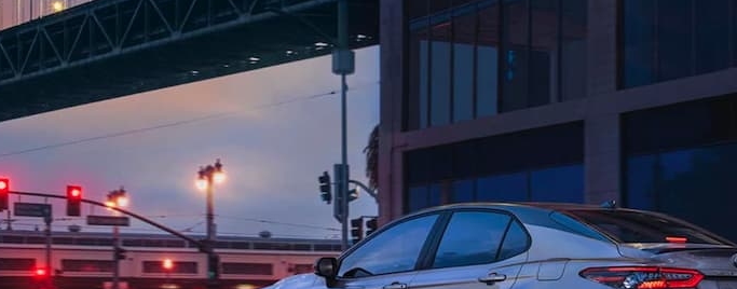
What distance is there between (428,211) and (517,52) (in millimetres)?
25022

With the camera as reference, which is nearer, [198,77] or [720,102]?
[720,102]

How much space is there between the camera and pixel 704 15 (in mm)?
30493

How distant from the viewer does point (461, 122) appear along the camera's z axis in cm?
3751

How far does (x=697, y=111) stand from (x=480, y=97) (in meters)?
7.24

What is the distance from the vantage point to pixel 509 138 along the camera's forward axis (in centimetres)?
3584

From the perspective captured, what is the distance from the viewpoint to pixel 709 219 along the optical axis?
30.5m

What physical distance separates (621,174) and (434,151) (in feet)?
22.5

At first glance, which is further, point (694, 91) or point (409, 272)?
point (694, 91)

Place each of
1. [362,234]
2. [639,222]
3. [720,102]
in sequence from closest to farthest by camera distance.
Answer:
[639,222] → [720,102] → [362,234]

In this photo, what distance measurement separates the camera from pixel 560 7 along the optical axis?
34544mm

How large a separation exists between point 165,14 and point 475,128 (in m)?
25.2

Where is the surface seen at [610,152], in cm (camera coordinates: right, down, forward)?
(488, 16, 3274)

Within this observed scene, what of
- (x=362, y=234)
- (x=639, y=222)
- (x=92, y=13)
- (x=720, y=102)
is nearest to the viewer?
(x=639, y=222)

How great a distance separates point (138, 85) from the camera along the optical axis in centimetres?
6608

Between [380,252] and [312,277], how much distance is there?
73cm

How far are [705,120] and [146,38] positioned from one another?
108ft

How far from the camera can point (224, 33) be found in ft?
180

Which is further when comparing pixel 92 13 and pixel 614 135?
pixel 92 13

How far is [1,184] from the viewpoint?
49.9 meters

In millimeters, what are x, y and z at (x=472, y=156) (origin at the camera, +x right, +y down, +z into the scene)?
(2385, 287, 37062)

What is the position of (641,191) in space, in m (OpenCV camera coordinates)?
(5.43, 0.94, 32.31)

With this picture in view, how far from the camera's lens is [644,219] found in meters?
10.5
